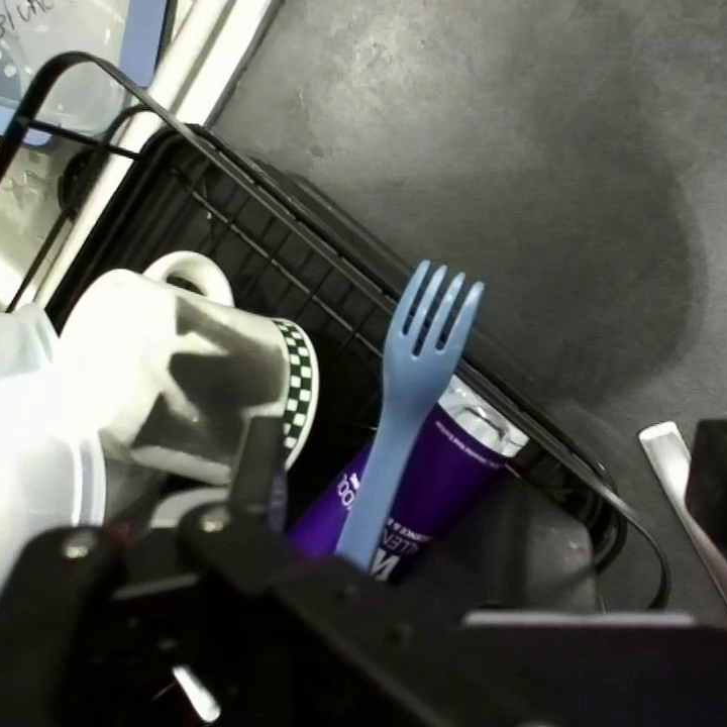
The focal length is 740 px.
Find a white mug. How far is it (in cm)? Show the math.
Pixel: (184, 367)
Edge pixels: (62, 332), (316, 397)
Apparent size = √((316 - 62)² + (397 - 332)²) = 262 px
True size ≈ 11.0 cm
Distance = focal length · true size / apparent size = 740 · 11.0 / 262 = 31.1 cm
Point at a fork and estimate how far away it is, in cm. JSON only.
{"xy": [421, 351], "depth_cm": 27.2}
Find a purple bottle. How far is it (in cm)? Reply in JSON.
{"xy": [466, 445], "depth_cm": 29.0}
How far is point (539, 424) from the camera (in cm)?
32.8
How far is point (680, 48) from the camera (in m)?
0.332
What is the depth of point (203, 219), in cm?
37.9
